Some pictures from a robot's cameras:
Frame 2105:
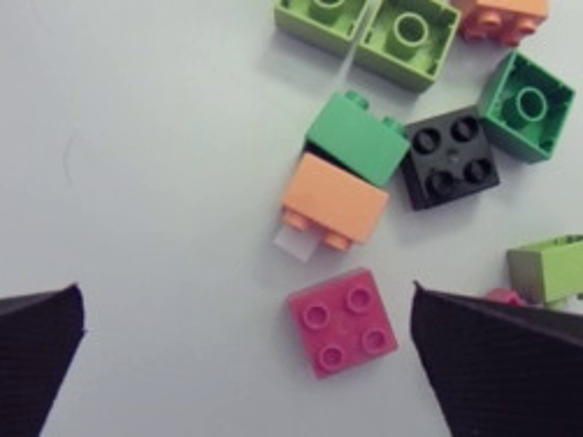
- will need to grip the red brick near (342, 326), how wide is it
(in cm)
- 3.1 centimeters
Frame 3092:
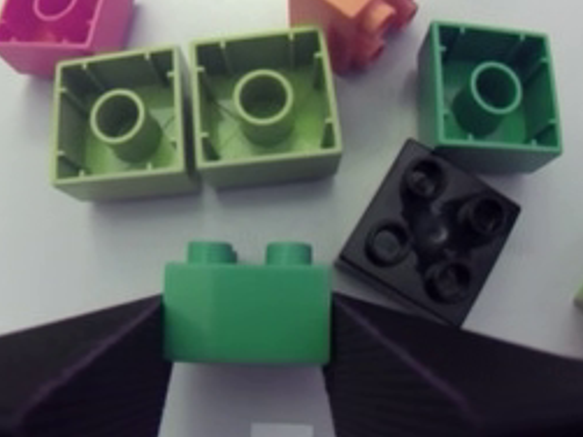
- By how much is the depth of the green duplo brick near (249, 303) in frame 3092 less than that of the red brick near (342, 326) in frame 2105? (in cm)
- 8.3 centimeters
